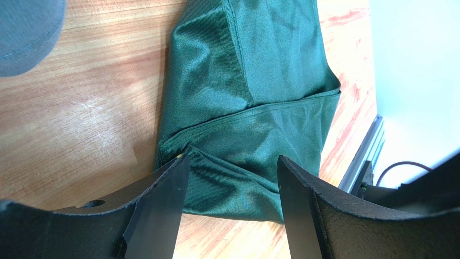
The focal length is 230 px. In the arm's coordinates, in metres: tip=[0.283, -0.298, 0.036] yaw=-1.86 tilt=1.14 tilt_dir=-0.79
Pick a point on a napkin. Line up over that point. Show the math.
Napkin: pixel (259, 65)
Where the gripper would land: (205, 158)
Gap right in the image: about 0.058 m
Gap up in the image: about 0.082 m
Image right, in the arm's axes = (cos(yaw), sin(yaw)) = (cos(-1.86), sin(-1.86)) = (-0.285, -0.958)
Image up, in the arm's axes = (-sin(yaw), cos(yaw)) = (0.958, -0.285)
Move = gap right * image right + gap up * image up = 0.058 * (-0.285, -0.958) + 0.082 * (0.958, -0.285) = (0.062, -0.079) m
Target = tip + move = (0.283, -0.298) + (0.062, -0.079) = (0.345, -0.377) m
Distance to move = sqrt(0.062^2 + (-0.079)^2) = 0.100 m
Lined up to begin with (within 0.02 m)? 0.100 >= 0.02, so no
